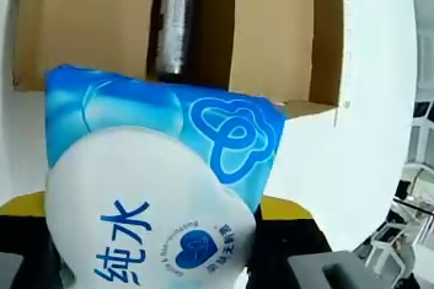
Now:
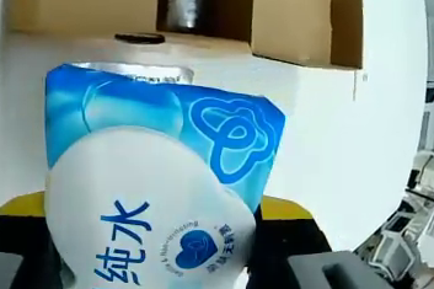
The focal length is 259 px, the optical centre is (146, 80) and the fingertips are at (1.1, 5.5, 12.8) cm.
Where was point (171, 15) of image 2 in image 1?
[159, 61]
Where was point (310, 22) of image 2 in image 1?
[290, 63]
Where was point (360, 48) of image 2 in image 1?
[339, 86]
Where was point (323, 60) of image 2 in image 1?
[302, 98]
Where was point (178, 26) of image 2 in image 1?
[166, 72]
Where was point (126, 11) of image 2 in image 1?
[118, 56]
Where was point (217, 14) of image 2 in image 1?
[200, 60]
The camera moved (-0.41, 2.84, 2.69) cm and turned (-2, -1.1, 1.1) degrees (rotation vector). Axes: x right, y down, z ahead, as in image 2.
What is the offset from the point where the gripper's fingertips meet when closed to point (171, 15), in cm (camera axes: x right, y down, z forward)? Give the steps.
Match in image 1: (159, 61)
Lens distortion: small
Corrected for the turn = (159, 61) rotated by (2, 1.1, -1.1) degrees = (164, 52)
Shift in y = 52 − 15 = 37 px
Pixels from centre = 52 − 80 = -28 px
Depth = (focal length × move down − pixels from centre × move ahead) ÷ shift = (259 × 2.84 − (-28) × 2.69) ÷ 37 = (735.56 − (-75.32)) ÷ 37 = 810.88 ÷ 37 = 21.9 cm
Right of the camera ≈ 2.2 cm
Down from the camera ≈ -5.7 cm
Offset = (right, down, depth) − fingertips = (2.2, -5.7, 21.9) − (1.1, 5.5, 12.8) = (1.1, -11.2, 9.1) cm
Would the fingertips close on that exact spot? no
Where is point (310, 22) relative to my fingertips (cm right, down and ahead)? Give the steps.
Match in image 1: (290, 63)
Lens distortion: too large to triangulate
Depth by eye ≈ 20.0 cm
Right of the camera ≈ 15.1 cm
Down from the camera ≈ -5.3 cm
Offset = (right, down, depth) − fingertips = (15.1, -5.3, 20.0) − (1.1, 5.5, 12.8) = (14.0, -10.8, 7.2) cm
Would the fingertips close on that exact spot? no
